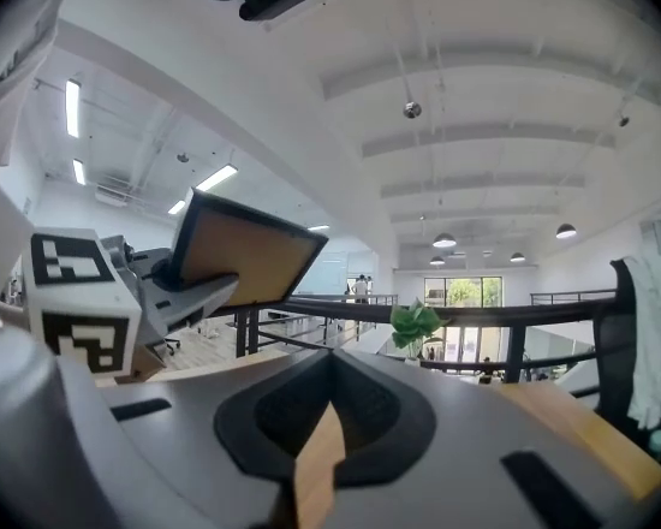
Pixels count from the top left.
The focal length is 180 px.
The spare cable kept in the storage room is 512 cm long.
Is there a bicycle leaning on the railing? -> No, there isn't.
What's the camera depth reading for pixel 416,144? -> 8.6ft
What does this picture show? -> It shows a wide-angle view from a gripper looking out over a railing into a bright, white indoor space with hanging lamps.
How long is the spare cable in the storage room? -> 512 cm
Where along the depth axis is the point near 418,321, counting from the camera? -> 1.4ft
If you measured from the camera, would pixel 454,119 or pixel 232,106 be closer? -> pixel 232,106
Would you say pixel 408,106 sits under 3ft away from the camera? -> no
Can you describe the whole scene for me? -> A grey and black gripper fills the lower part of the view, with a cube bearing black-and-white square markers and a tilted, dark-edged panel on the left. Beyond it, a dark railing with green leaves beside it overlooks a large white room with a ribbed, curved ceiling and hanging lamps. Tall windows at the far end show greenery outside.
